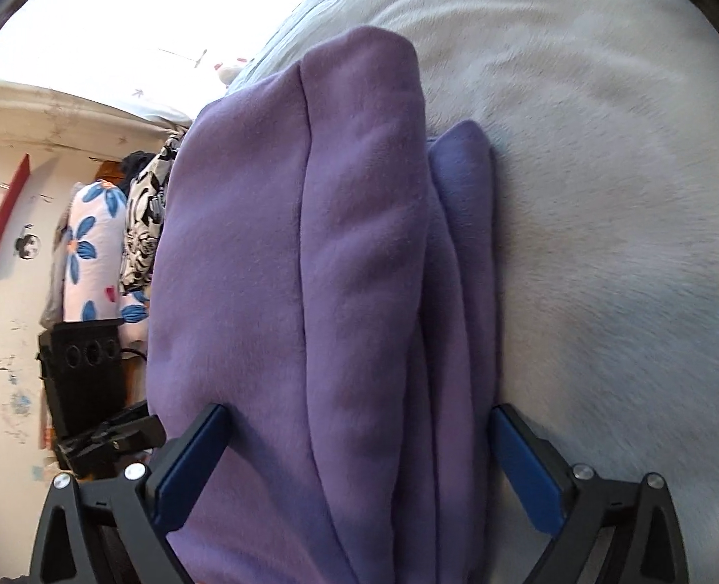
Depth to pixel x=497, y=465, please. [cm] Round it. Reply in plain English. Pixel x=497, y=465 lies at roughly 9 cm from the camera.
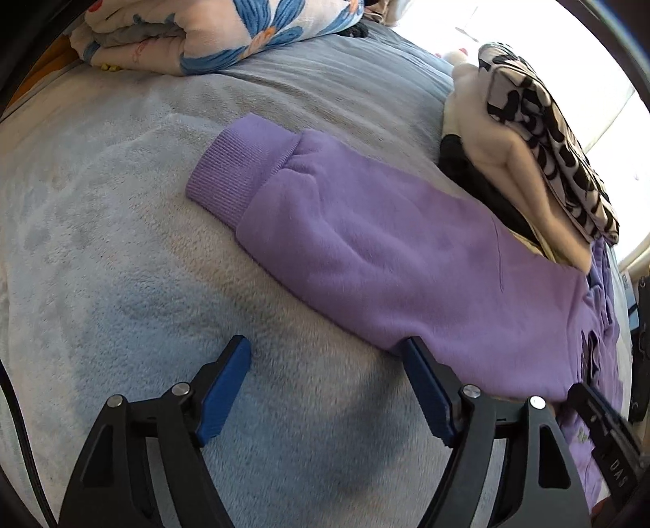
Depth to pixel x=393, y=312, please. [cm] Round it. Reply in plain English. Pixel x=393, y=312 lies at roughly 11 cm from the camera.
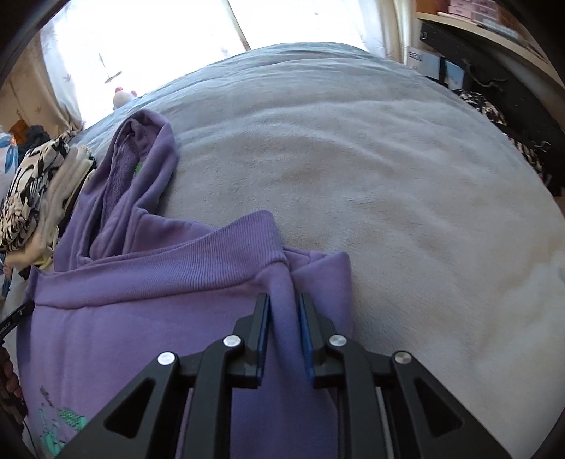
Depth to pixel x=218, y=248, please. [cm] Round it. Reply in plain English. Pixel x=218, y=248 lies at roughly 14 cm from the camera.
